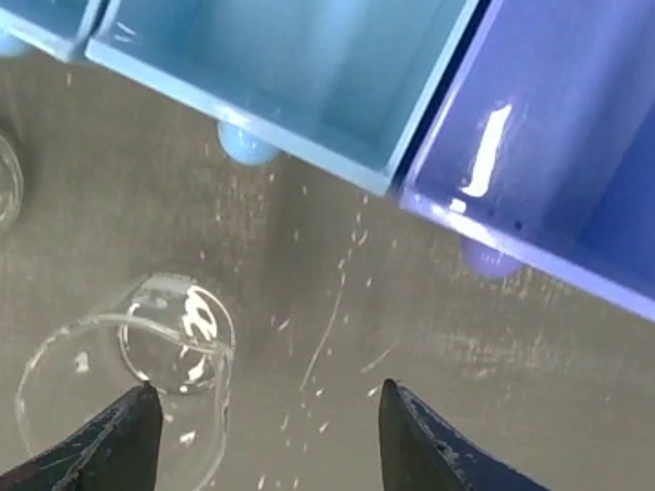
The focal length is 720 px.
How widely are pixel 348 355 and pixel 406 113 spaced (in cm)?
10.5

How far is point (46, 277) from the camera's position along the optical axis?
24.9 cm

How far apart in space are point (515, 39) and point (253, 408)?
0.499 feet

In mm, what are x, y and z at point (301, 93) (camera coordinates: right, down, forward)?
(-9, -48, 232)

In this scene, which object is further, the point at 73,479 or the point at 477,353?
the point at 477,353

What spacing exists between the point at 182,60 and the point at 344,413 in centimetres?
13.3

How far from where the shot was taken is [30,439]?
0.261 meters

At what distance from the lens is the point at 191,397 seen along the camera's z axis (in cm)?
25.6

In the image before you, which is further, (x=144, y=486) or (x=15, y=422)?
(x=15, y=422)

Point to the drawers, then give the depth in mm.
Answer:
(306, 6), 228 mm

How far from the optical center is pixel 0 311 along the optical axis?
0.252m

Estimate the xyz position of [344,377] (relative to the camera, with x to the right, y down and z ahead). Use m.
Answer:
(0.006, 0.047, 0.253)

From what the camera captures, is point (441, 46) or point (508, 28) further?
point (508, 28)

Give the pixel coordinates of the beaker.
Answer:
(133, 379)

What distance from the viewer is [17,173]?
239mm

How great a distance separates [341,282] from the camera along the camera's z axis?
9.72 inches

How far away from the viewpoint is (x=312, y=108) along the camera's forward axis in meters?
0.233

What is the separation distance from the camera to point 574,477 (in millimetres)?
258

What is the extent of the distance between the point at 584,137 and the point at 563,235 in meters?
0.032
